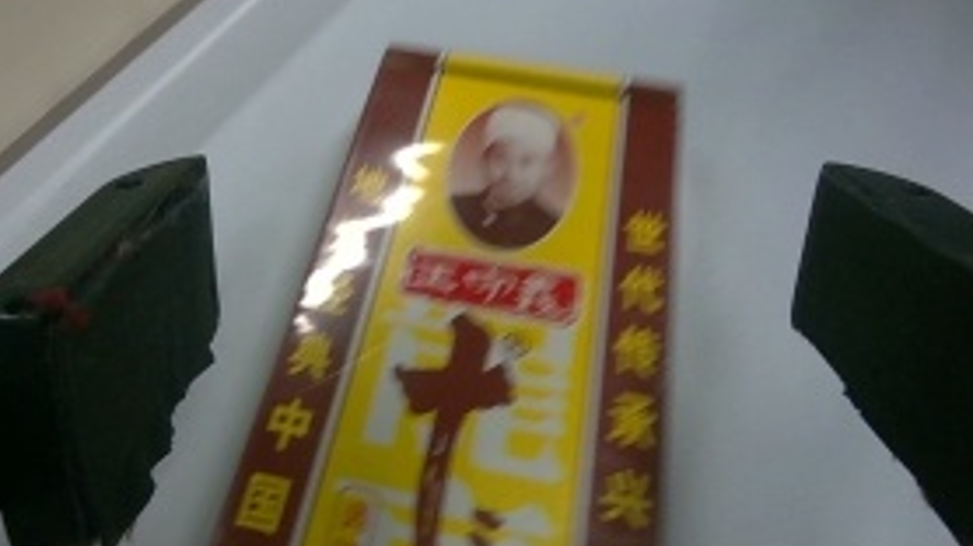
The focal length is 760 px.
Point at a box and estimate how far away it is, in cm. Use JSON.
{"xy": [449, 474], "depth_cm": 10.0}
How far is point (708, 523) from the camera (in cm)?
11.9
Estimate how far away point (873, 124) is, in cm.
17.0
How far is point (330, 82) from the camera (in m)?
0.177
